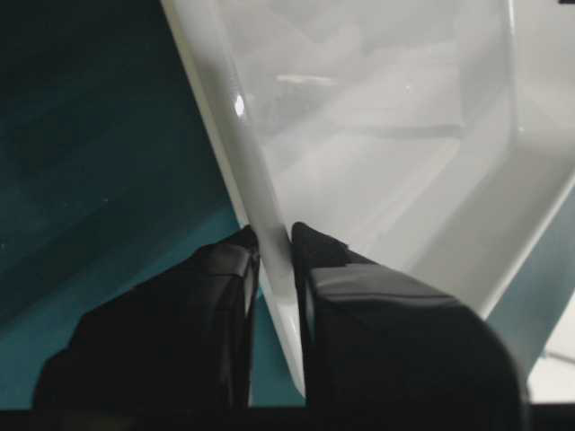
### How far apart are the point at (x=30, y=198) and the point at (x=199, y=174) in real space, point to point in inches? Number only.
2.2

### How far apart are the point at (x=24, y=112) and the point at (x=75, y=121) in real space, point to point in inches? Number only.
0.5

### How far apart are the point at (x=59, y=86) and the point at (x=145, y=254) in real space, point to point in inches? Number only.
2.2

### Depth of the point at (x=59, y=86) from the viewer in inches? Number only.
5.9

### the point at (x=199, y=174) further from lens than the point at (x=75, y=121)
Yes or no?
yes

